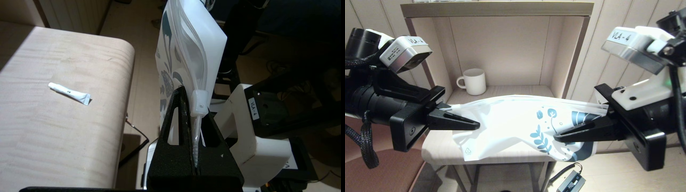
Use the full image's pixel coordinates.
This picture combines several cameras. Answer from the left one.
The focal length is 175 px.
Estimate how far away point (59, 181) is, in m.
0.227
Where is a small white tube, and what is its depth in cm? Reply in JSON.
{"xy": [69, 93], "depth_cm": 28.6}
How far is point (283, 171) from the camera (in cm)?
44.7
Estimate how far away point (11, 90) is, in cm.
28.3
